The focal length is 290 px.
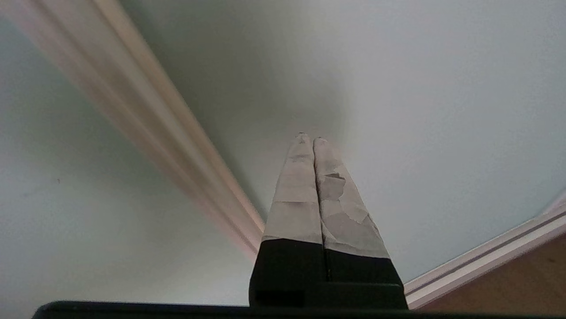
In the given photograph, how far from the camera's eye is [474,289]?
778 mm

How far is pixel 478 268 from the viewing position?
778 millimetres
